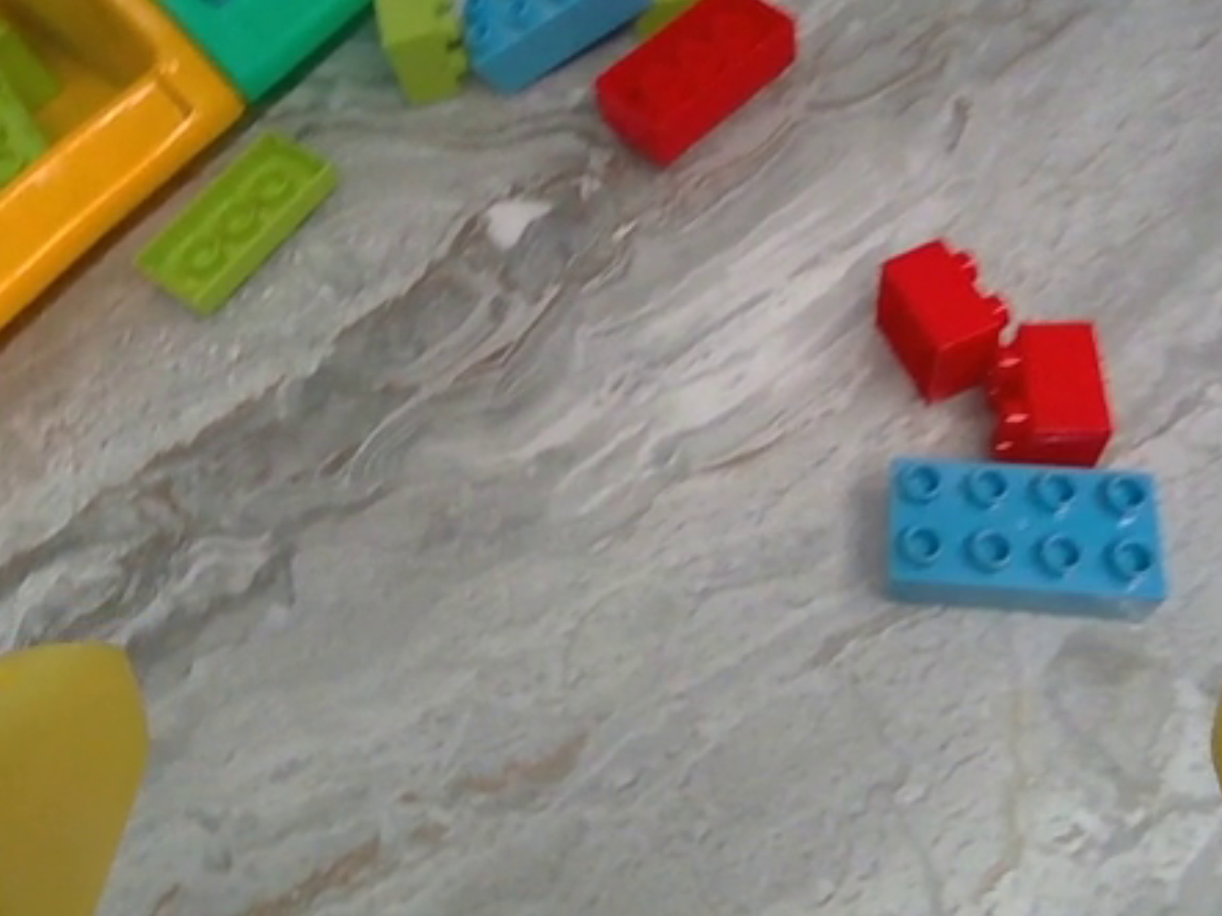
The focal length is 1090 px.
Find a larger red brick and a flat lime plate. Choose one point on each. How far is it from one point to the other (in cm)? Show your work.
Larger red brick: pixel (699, 67), depth ≈ 35.1 cm
Flat lime plate: pixel (238, 222), depth ≈ 35.6 cm
Gap in the image plane ≈ 15.9 cm
Depth gap = 35.6 - 35.1 = 0.5 cm
Total distance = √(gap in the image plane² + depth gap²) = √(15.9² + 0.5²) = 15.9 cm
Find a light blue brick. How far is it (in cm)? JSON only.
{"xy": [1030, 531], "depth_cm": 26.0}
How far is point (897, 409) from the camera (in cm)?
30.2
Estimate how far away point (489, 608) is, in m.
0.28
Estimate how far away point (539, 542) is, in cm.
29.3
